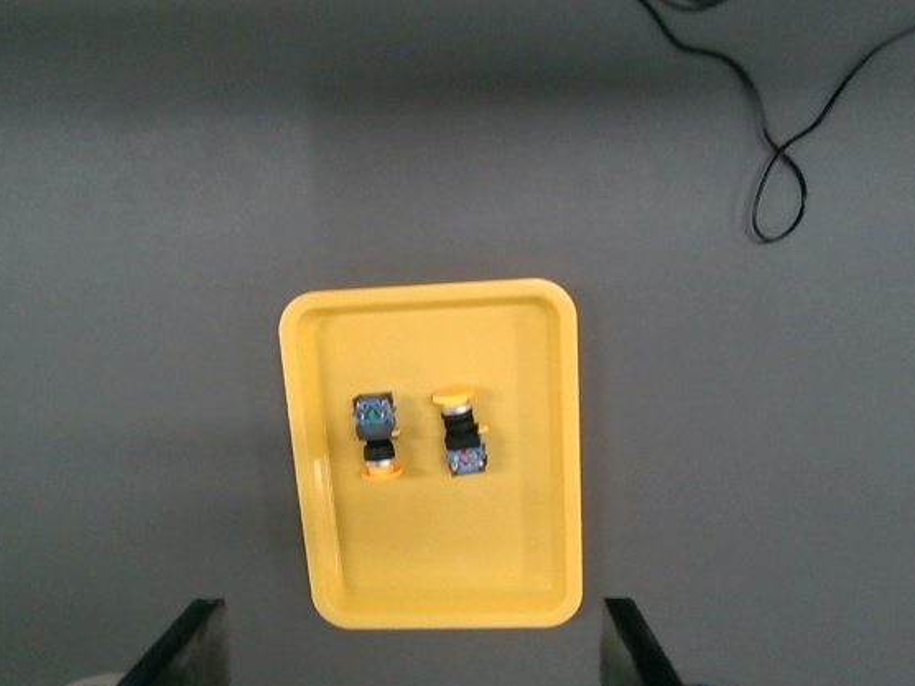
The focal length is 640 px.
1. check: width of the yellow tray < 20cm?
No.
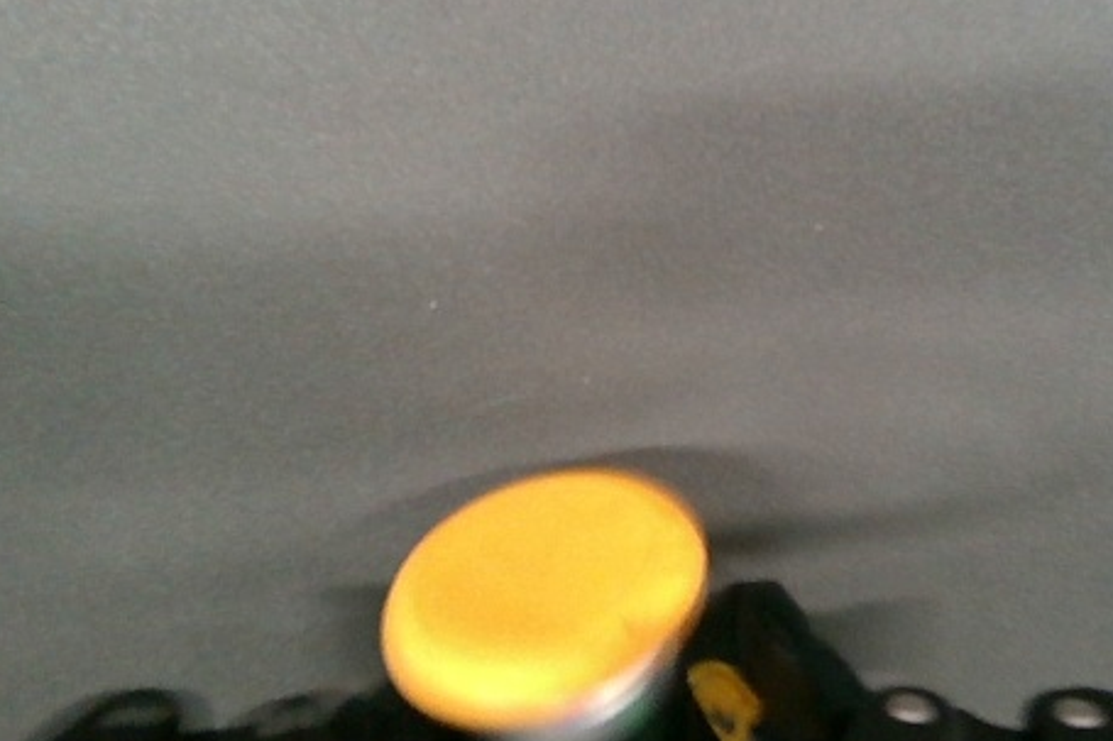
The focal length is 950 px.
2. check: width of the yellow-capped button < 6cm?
Yes.
